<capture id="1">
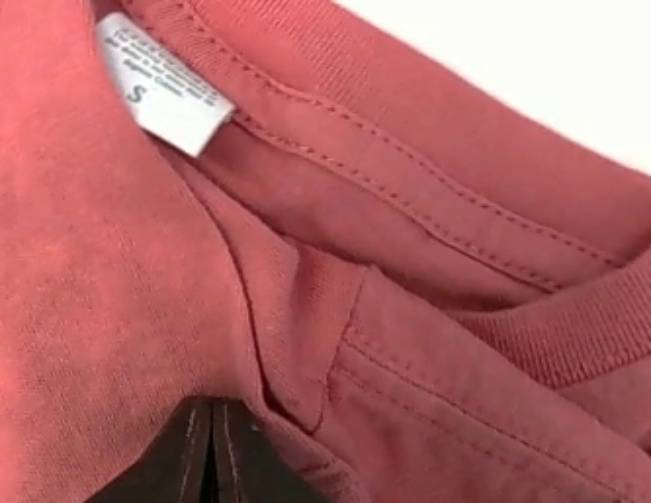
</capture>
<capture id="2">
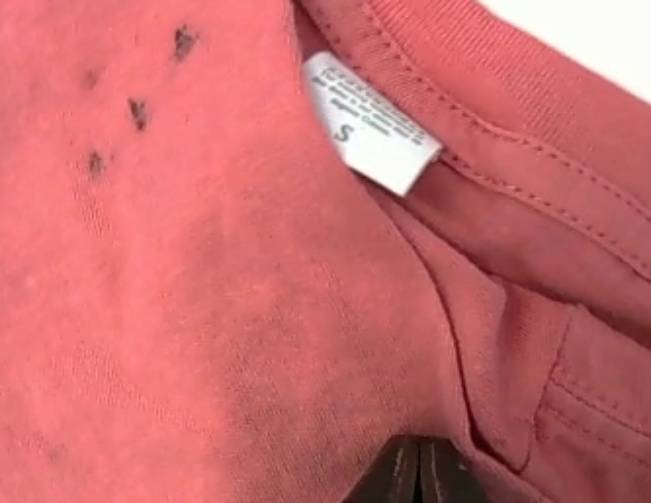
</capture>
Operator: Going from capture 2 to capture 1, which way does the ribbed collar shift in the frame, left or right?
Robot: left
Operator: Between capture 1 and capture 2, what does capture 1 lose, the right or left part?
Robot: left
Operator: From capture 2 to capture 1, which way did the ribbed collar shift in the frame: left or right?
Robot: left
